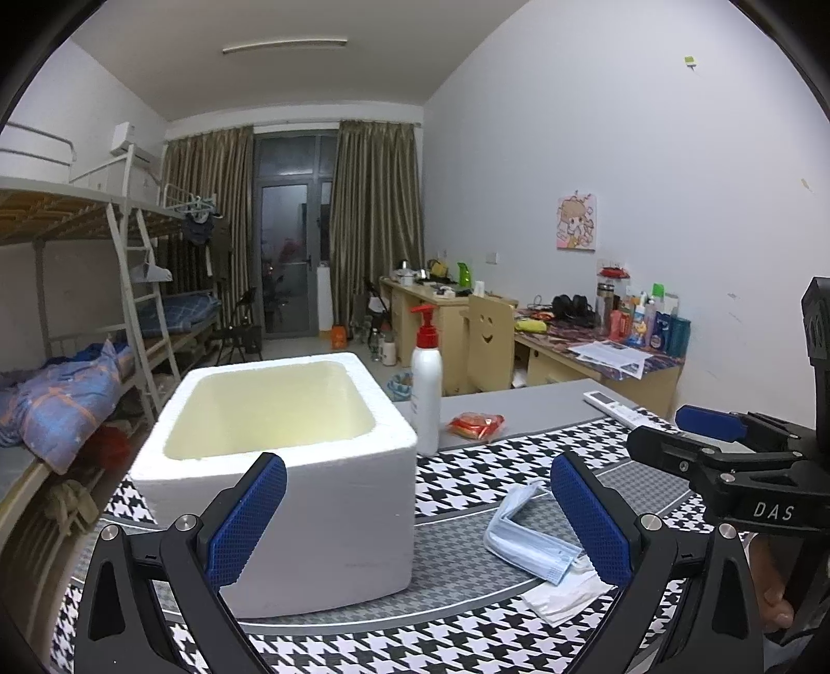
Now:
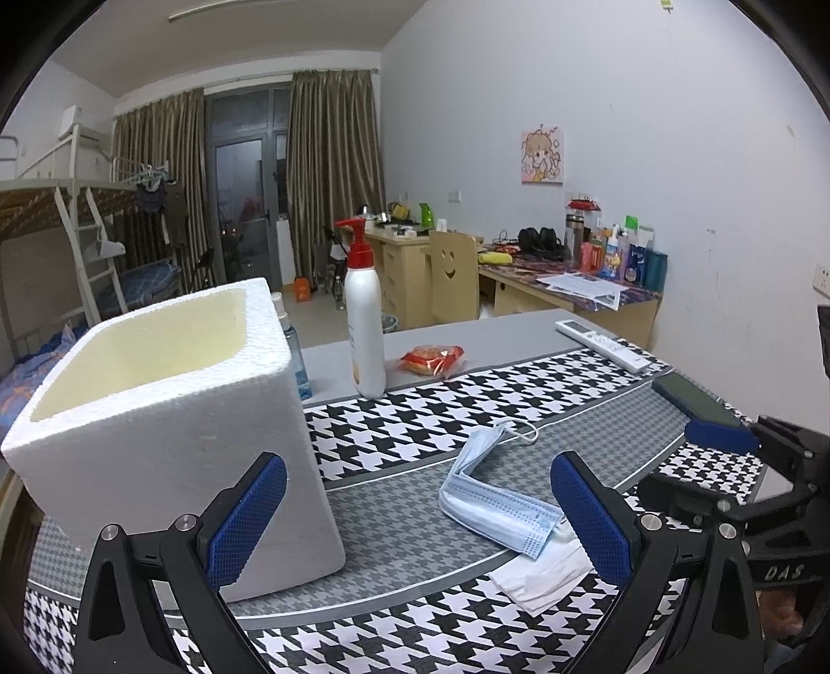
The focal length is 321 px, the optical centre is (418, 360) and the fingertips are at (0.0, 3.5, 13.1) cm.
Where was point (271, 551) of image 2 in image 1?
[356, 571]
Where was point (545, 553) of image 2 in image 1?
[565, 581]
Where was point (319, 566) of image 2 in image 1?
[388, 586]
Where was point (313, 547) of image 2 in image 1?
[389, 570]
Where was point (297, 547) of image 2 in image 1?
[377, 570]
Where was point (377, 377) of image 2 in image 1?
[433, 440]
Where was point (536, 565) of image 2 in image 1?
[557, 589]
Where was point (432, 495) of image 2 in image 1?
[478, 536]
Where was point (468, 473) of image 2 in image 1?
[508, 518]
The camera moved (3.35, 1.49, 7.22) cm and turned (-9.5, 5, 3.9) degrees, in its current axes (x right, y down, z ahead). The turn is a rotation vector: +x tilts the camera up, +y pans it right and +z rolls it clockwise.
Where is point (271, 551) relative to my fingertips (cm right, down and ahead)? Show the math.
In image 1: (356, 571)
Lens distortion: too large to triangulate
Depth ≈ 13.9 cm
Right of the camera ≈ -8.0 cm
Down from the camera ≈ 10.4 cm
From the fingertips = (right, down, depth) − fingertips = (-8.0, 10.4, 13.9) − (0.0, 3.5, 13.1) = (-8.0, 6.9, 0.8) cm
If I closed now, would that point be between the fingertips? no
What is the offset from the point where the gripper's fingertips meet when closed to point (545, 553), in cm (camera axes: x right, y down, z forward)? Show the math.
In image 1: (565, 581)
Lens distortion: too large to triangulate
Depth ≈ 18.1 cm
Right of the camera ≈ 8.9 cm
Down from the camera ≈ 13.5 cm
From the fingertips = (right, down, depth) − fingertips = (8.9, 13.5, 18.1) − (0.0, 3.5, 13.1) = (8.9, 10.0, 5.0) cm
If I closed now, would that point be between the fingertips? no
